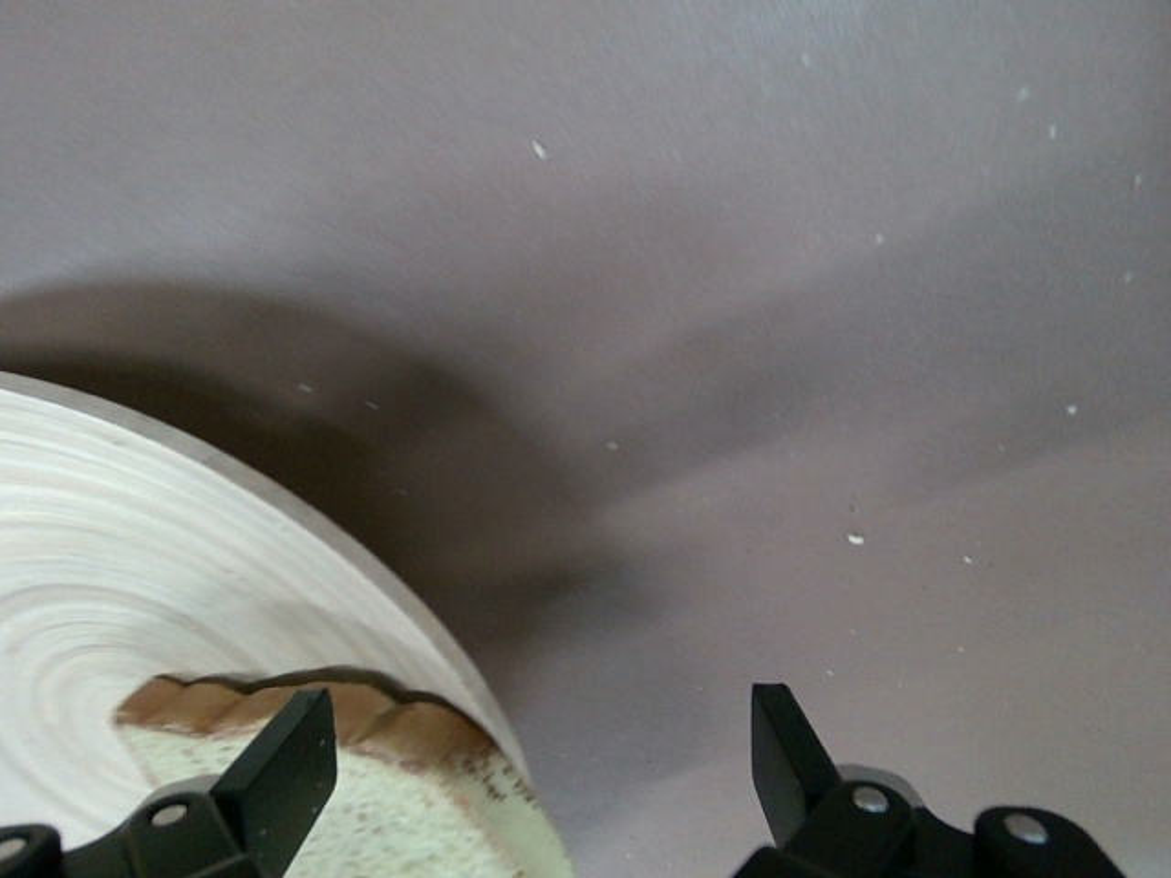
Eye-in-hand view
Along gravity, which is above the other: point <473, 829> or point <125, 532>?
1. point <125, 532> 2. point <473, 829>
2. point <473, 829>
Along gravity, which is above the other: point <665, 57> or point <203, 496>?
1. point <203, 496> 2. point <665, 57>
1. point <203, 496>
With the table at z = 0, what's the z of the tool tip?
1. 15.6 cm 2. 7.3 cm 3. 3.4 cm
2. 7.3 cm
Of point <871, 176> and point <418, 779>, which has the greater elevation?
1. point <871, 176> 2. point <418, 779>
2. point <418, 779>
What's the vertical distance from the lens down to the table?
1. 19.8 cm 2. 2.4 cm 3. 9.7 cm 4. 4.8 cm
1. 19.8 cm
